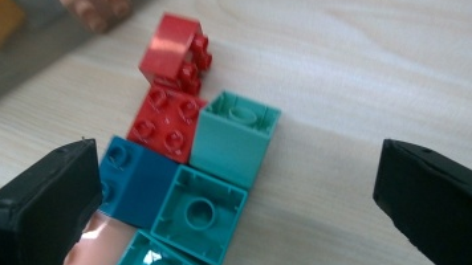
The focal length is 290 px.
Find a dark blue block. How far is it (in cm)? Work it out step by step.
Pixel: (135, 184)
Endpoints: (115, 217), (147, 149)
Apparent size = sqrt((147 - 115)^2 + (217 - 149)^2) = 75 px
Physical size ≈ 3.1 cm
Distance from the camera = focal length * physical size / apparent size = 290 * 3.1 / 75 = 12.0 cm
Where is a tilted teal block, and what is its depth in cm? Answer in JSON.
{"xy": [232, 139], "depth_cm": 12.2}
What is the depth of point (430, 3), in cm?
15.8
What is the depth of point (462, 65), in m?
0.147
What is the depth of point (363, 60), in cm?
15.4
